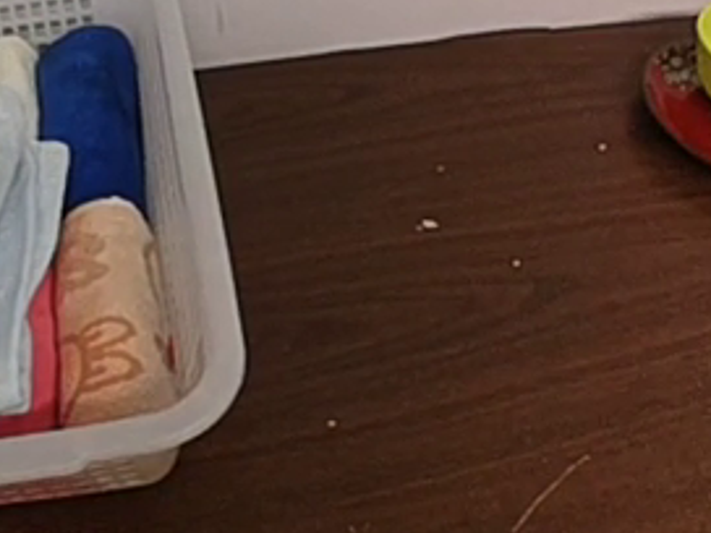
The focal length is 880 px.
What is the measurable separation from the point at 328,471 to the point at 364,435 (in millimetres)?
26

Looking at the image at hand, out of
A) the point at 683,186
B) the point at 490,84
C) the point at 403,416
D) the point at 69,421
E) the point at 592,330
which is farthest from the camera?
the point at 490,84

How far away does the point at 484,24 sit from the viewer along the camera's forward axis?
63.3cm

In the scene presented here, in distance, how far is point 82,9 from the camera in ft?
1.69

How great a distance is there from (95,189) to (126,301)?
7.8 centimetres

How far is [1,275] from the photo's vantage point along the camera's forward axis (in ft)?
1.15

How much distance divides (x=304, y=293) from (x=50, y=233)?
0.14 meters

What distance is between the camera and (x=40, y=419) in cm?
33.6

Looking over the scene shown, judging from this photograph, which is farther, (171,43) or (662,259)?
(662,259)

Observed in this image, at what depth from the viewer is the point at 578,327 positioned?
1.499ft

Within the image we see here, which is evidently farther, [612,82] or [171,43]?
[612,82]

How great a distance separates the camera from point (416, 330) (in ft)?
1.49

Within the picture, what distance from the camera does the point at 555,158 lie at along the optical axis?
54.5 cm

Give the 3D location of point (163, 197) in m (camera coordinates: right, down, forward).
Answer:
(-0.091, -0.032, 0.408)

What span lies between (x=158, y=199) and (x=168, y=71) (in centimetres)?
6.5

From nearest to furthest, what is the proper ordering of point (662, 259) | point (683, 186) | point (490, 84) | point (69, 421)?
point (69, 421), point (662, 259), point (683, 186), point (490, 84)

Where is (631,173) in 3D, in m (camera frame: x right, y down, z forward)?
(0.175, -0.057, 0.539)

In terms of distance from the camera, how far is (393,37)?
622 mm

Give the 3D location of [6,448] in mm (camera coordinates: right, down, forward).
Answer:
(-119, 64, 283)

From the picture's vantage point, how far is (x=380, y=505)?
0.39m

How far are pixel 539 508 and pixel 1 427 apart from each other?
0.23 m

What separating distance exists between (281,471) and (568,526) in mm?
133
